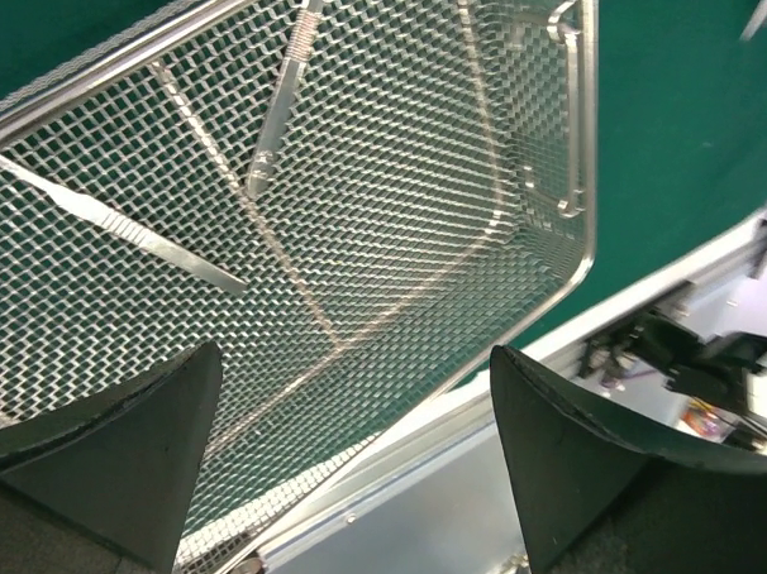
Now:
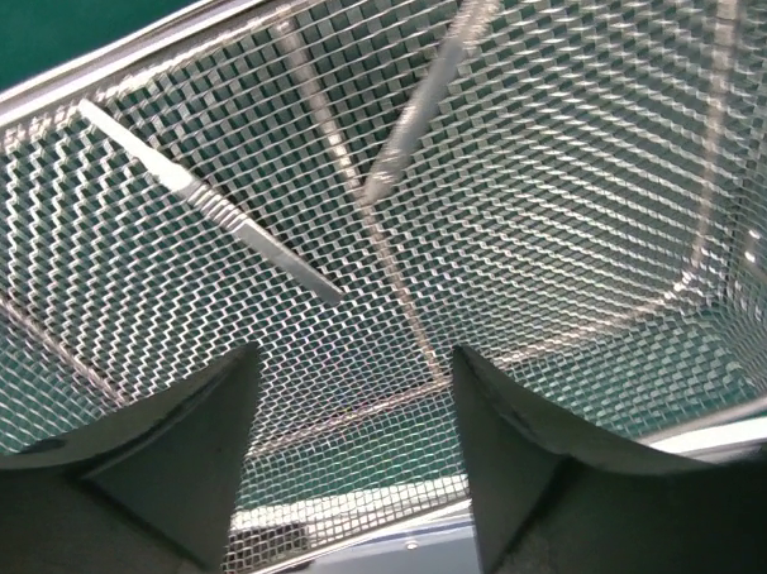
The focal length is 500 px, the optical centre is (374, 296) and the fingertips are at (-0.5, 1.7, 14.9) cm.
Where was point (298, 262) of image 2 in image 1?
[202, 262]
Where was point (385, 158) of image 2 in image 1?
[257, 159]
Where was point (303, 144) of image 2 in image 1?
[188, 159]
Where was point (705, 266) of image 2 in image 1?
[506, 202]
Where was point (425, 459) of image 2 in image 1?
[345, 424]
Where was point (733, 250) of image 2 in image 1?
[520, 186]
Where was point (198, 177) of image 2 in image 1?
[102, 202]
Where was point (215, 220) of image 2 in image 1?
[123, 238]
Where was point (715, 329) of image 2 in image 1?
[526, 247]
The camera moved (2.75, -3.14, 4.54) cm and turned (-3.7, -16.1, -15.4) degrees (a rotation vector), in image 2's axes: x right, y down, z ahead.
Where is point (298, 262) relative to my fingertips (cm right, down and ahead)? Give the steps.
In image 1: (202, 262)
Lens distortion: small
With the camera's turn undone = (202, 262) rotated by (3.7, 16.1, 15.4) degrees = (365, 208)
Parallax in x = 365 - 298 = 67 px
Pixels from centre = 365 - 374 = -9 px
Depth = (focal length × move right - pixels from centre × move ahead) / parallax = (500 × 2.75 - (-9) × 4.54) / 67 = (1375 - (-40.86)) / 67 = 1415.86 / 67 = 21.1 cm
Right of the camera = (x - centre x) × depth / focal length = (298 - 374) × 21.1 / 500 = -3.2 cm
Down from the camera = (y - centre y) × depth / focal length = (262 - 296) × 21.1 / 500 = -1.4 cm
From the fingertips = (right, down, depth) - fingertips = (-3.2, -1.4, 21.1) - (-0.5, 1.7, 14.9) = (-2.7, -3.1, 6.2) cm
If I closed now, would that point be between the fingertips? no
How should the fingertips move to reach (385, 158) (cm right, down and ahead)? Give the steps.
In image 1: (257, 159)
Lens distortion: small
With the camera's turn undone = (257, 159) rotated by (3.7, 16.1, 15.4) degrees = (442, 119)
Parallax in x = 442 - 385 = 57 px
Pixels from centre = 442 - 374 = 68 px
Depth = (focal length × move right - pixels from centre × move ahead) / parallax = (500 × 2.75 - 68 × 4.54) / 57 = (1375 - 308.72) / 57 = 1066.28 / 57 = 18.7 cm
Right of the camera = (x - centre x) × depth / focal length = (385 - 374) × 18.7 / 500 = 0.4 cm
Down from the camera = (y - centre y) × depth / focal length = (158 - 296) × 18.7 / 500 = -5.2 cm
From the fingertips = (right, down, depth) - fingertips = (0.4, -5.2, 18.7) - (-0.5, 1.7, 14.9) = (0.9, -6.9, 3.8) cm
If I closed now, would that point be between the fingertips? no
